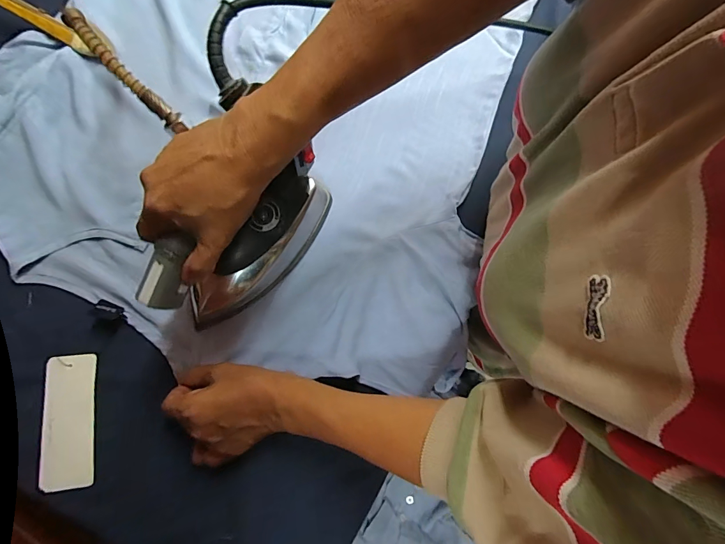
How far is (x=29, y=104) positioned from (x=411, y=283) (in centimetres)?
46.6

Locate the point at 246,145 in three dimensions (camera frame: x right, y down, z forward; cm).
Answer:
(-7.5, -8.1, 23.4)

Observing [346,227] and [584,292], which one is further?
[346,227]

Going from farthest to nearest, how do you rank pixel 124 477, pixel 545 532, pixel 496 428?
pixel 124 477, pixel 496 428, pixel 545 532

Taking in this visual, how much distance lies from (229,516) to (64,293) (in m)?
0.281

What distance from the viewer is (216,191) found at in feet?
0.795

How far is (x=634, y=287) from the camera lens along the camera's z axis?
0.160 metres

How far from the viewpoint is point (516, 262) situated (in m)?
0.253

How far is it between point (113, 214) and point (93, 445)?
0.234 metres

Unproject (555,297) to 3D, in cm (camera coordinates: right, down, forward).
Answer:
(11.0, 1.4, 20.7)

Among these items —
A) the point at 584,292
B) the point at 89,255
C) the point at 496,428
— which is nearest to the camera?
the point at 584,292

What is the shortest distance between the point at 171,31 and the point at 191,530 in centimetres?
54.1

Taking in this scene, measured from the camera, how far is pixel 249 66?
437 millimetres

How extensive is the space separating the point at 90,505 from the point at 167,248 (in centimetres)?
26.7

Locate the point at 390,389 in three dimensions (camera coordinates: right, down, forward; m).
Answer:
(0.028, 0.118, 0.365)

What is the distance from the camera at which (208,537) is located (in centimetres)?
33.2

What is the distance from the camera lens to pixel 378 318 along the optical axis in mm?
378

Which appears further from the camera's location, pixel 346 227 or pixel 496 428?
pixel 346 227

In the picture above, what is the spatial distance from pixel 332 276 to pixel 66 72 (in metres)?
0.393

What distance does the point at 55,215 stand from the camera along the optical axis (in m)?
0.393

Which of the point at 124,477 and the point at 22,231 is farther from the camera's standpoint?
the point at 22,231

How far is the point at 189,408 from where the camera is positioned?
0.308 metres

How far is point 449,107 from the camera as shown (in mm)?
440
